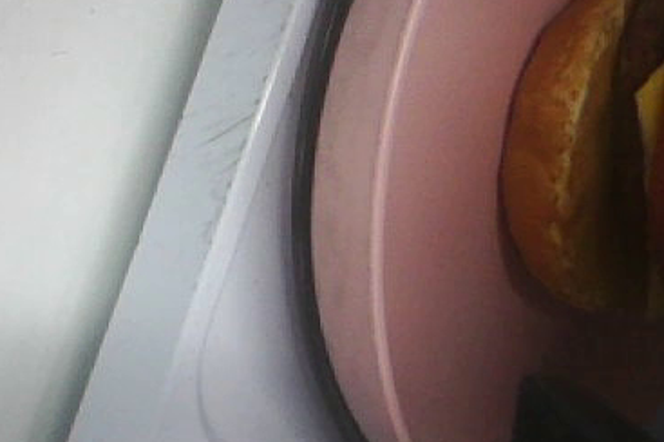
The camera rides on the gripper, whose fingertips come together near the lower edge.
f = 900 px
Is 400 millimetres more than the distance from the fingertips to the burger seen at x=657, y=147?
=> Yes.
